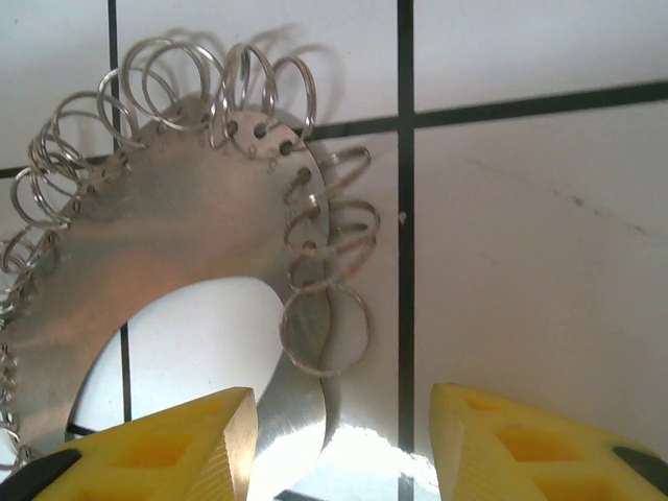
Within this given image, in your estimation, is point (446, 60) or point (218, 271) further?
point (218, 271)

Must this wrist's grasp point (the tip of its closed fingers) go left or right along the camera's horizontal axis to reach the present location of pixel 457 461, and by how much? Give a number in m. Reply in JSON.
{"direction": "right", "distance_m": 0.020}

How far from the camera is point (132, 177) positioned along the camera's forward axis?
13.5cm

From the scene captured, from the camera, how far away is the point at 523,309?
87 millimetres

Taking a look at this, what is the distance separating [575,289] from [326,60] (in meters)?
0.079

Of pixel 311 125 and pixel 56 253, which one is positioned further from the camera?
pixel 56 253

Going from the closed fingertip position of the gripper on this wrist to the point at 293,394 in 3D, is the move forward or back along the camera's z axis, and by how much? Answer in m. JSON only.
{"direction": "forward", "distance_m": 0.020}

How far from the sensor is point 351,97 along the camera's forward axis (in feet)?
0.333

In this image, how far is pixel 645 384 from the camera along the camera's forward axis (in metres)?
0.078

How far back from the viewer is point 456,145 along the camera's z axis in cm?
9.1

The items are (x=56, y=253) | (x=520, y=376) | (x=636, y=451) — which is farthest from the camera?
(x=56, y=253)

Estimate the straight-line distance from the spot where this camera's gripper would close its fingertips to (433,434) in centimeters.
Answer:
2.1

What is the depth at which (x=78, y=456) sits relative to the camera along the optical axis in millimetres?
63

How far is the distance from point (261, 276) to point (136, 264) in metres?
0.050

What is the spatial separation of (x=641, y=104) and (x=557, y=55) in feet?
0.060

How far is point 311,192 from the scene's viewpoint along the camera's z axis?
107 millimetres

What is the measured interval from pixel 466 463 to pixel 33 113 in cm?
18.7

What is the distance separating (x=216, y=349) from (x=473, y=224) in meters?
0.082

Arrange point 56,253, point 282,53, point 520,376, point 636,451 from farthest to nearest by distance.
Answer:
point 56,253, point 282,53, point 520,376, point 636,451

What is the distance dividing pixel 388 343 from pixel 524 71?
67 millimetres

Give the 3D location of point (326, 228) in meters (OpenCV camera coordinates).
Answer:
(-0.002, -0.007, 0.106)

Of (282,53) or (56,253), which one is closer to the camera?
(282,53)

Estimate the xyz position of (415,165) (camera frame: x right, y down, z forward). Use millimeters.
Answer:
(19, -21, 96)

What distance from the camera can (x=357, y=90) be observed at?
10.1 centimetres

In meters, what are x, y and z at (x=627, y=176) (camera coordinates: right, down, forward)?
(0.056, -0.015, 0.078)

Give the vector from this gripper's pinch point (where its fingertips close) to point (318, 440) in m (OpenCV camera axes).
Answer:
(-0.006, 0.016, 0.018)

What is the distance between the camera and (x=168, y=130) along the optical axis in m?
0.127
